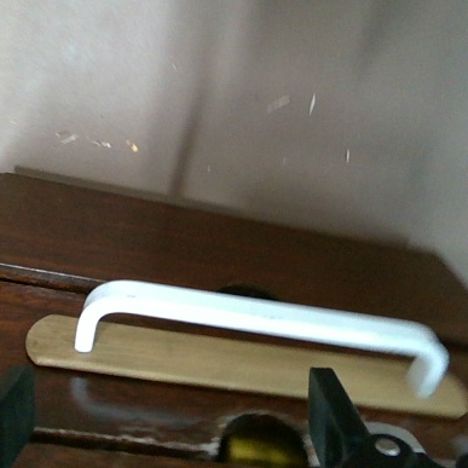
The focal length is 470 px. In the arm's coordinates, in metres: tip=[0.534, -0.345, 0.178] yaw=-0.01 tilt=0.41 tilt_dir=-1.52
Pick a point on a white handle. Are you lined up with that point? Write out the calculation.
White handle: pixel (120, 296)
Going straight down, the gripper lands at: (177, 164)
Error right in the picture ≈ -0.020 m
Error up in the picture ≈ 0.014 m (measured parallel to the ground, though from here the point appears below the landing spot)
Picture right, in the arm's axes = (cos(yaw), sin(yaw)) = (cos(-0.01), sin(-0.01)) = (1.000, -0.010)
Picture up, in the arm's axes = (-sin(yaw), cos(yaw)) = (0.010, 1.000)
Move = error right × picture right + error up × picture up = -0.020 × (1.000, -0.010) + 0.014 × (0.010, 1.000) = (-0.020, 0.014) m
New position = tip + move = (0.534, -0.345) + (-0.020, 0.014) = (0.514, -0.331) m
Distance to move = √((-0.020)² + 0.014²) = 0.024 m
Lined up (within 0.02 m)? 0.024 ≥ 0.02, so no
